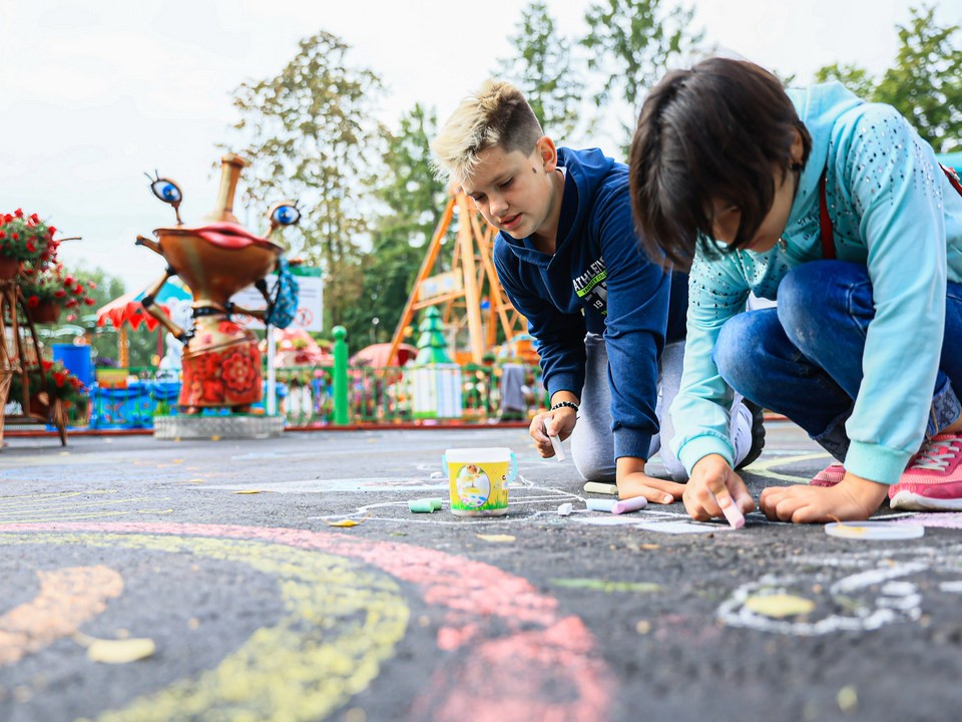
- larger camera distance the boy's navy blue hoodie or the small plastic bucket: The boy's navy blue hoodie.
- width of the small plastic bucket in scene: 0.11 m.
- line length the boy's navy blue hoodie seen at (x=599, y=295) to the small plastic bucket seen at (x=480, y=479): 0.51 m.
